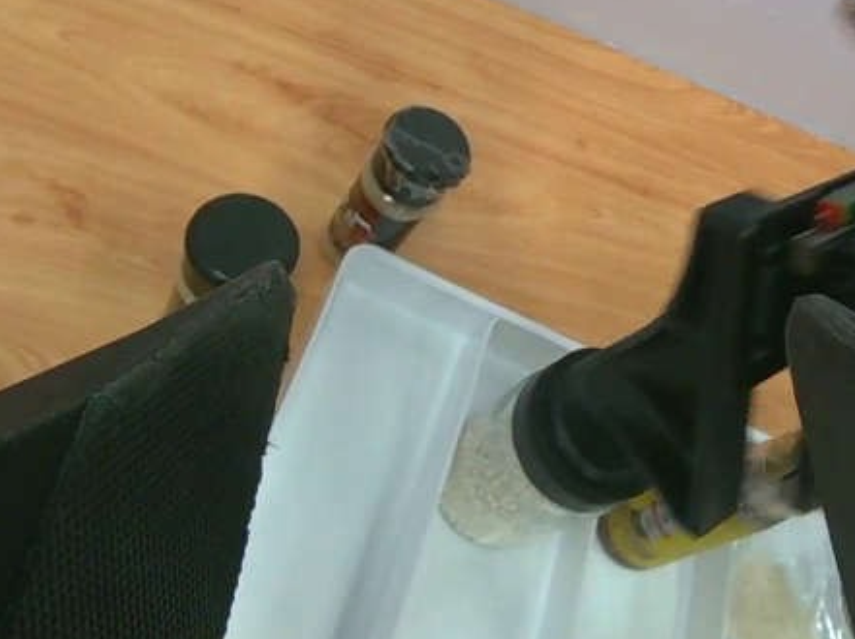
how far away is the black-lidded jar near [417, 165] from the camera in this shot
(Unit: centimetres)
35.6 cm

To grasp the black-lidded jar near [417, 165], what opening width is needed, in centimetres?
3.5 cm

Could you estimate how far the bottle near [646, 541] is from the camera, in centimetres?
39.4 cm

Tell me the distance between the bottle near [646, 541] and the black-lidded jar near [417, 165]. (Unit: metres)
0.207 m

